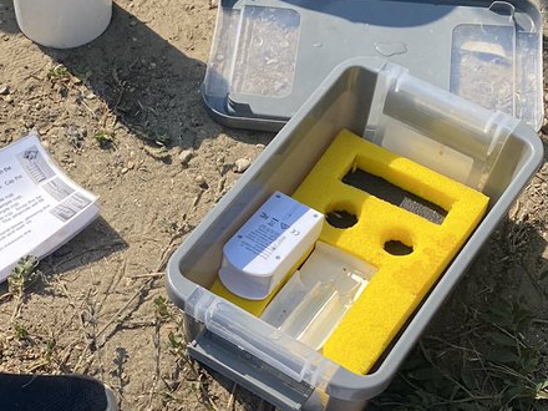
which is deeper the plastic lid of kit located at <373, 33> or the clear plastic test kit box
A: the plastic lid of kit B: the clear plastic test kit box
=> A
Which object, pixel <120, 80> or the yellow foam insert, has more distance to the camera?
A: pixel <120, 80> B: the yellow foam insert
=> A
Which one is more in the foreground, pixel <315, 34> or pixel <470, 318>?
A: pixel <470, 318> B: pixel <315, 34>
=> A
